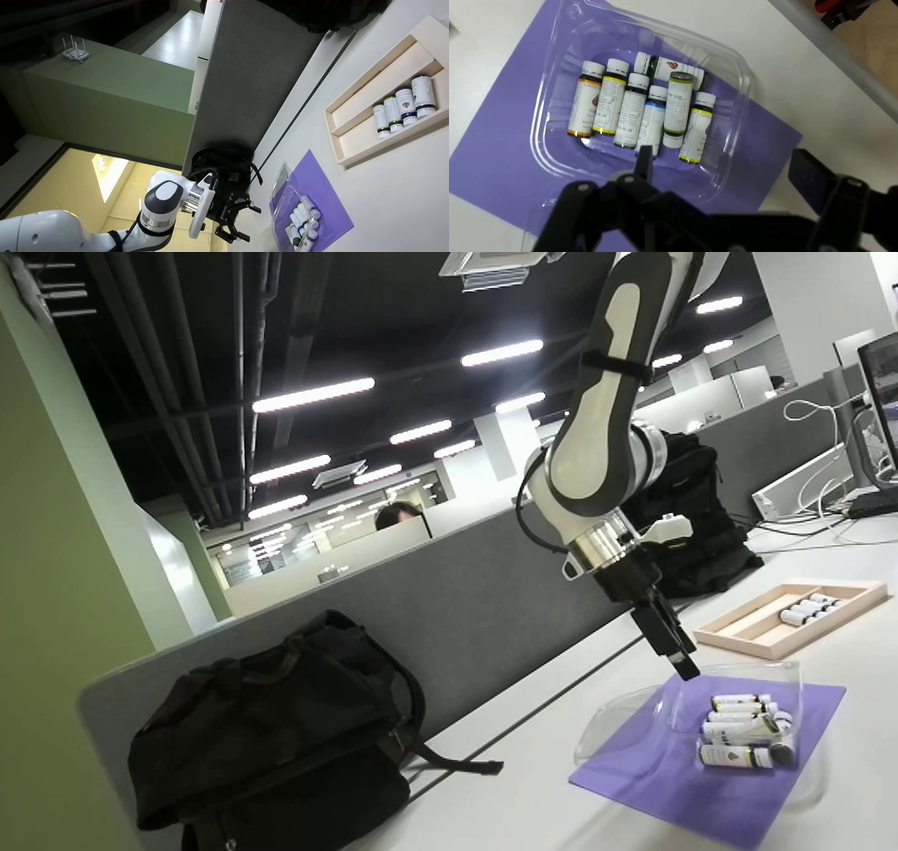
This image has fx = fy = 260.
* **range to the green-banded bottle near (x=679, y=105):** 0.258 m
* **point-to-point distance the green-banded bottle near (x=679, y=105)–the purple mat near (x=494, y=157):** 0.202 m
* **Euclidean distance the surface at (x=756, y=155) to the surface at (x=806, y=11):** 0.186 m
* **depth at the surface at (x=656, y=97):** 0.269 m
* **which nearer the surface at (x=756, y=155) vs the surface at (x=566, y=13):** the surface at (x=566, y=13)
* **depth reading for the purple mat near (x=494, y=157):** 0.272 m
